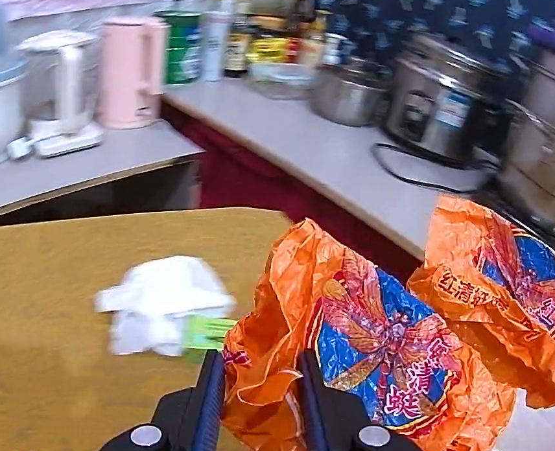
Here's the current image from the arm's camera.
**Question:** From this vantage point, how far off is the kettle at column 64, row 87?
**Answer:** 24.6 inches

**Question:** From this vantage point, how far off is the white tissue at column 163, row 305?
**Answer:** 14.9 inches

**Question:** From this vantage point, how far off is the pink jug at column 132, row 72?
**Answer:** 29.8 inches

**Question:** From this vantage point, how far off is the small green pack at column 207, row 333?
**Answer:** 14.1 inches

**Question:** From this vantage point, how far off is the point at column 196, row 328?
**Answer:** 14.2 inches

**Question:** From this vantage point, how far off is the point at column 252, row 293?
**Answer:** 17.8 inches

**Question:** Say the depth of the point at column 388, row 69.
**Answer:** 44.9 inches

